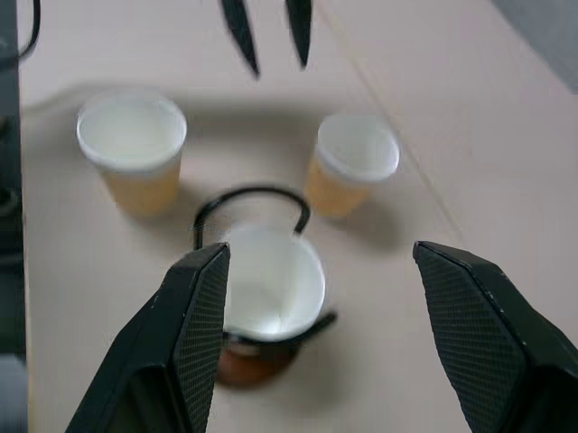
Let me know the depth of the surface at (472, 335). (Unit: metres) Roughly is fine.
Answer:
0.07
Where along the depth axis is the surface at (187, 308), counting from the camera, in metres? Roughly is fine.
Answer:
0.07
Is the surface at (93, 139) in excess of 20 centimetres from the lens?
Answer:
Yes
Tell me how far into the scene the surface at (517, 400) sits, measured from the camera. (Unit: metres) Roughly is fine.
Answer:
0.06
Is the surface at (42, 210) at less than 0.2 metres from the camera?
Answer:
No
